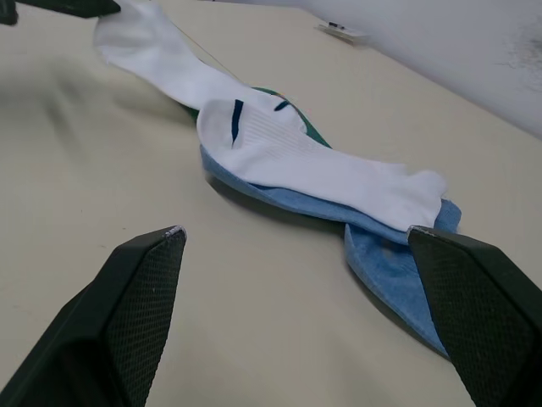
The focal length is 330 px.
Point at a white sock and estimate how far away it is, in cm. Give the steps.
Pixel: (269, 154)
Edges: (197, 124), (438, 213)
Apparent size = sqrt((438 - 197)^2 + (213 - 124)^2) = 257 px
Physical size ≈ 21.1 cm
Depth = focal length * physical size / apparent size = 330 * 21.1 / 257 = 27.1 cm
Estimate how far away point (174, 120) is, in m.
0.320
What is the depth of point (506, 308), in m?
0.062
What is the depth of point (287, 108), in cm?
34.4
